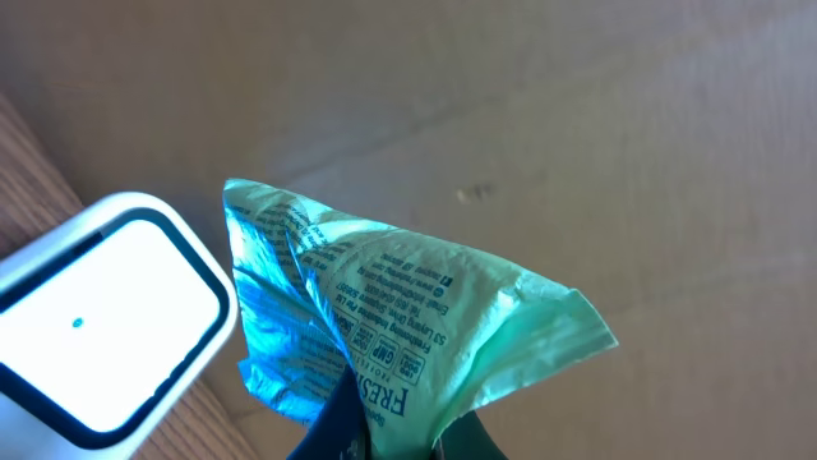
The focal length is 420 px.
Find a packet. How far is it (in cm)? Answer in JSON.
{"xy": [367, 295], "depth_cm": 8.3}
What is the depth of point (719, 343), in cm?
24.9
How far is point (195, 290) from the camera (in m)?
0.20
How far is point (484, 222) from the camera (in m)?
0.24
